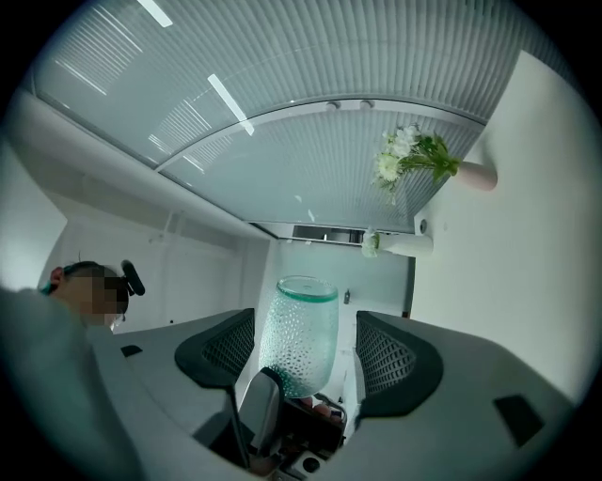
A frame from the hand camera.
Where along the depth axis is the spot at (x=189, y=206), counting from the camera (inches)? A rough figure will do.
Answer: It's roughly 53 inches from the lens.
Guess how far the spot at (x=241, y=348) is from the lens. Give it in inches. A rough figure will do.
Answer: 3 inches.
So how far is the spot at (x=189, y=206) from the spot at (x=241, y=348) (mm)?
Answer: It's about 1855 millimetres.
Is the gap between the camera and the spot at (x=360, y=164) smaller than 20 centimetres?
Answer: no
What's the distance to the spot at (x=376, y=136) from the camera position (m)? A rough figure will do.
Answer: Around 0.39 metres.
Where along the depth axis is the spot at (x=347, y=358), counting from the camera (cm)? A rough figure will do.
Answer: 185 centimetres, roughly.
